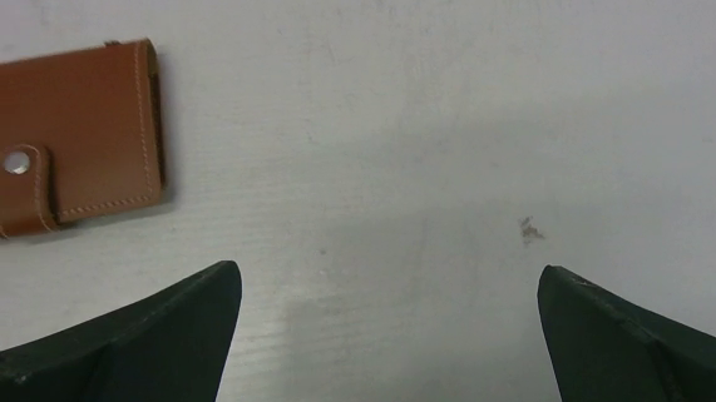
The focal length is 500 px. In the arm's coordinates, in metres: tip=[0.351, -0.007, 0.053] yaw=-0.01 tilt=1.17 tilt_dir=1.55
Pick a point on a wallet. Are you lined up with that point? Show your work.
Wallet: pixel (82, 158)
Where the gripper would land if it went straight down: (386, 300)
Error right in the image ≈ -0.127 m
Error up in the image ≈ 0.055 m
Image right, in the arm's axes = (cos(yaw), sin(yaw)) = (cos(-0.01), sin(-0.01)) = (1.000, -0.010)
Image up, in the arm's axes = (-sin(yaw), cos(yaw)) = (0.010, 1.000)
Move = error right × image right + error up × image up = -0.127 × (1.000, -0.010) + 0.055 × (0.010, 1.000) = (-0.126, 0.056) m
Target = tip + move = (0.351, -0.007) + (-0.126, 0.056) = (0.225, 0.049) m
Distance to move = √((-0.126)² + 0.056²) = 0.138 m
Lined up (within 0.02 m)? 0.138 ≥ 0.02, so no
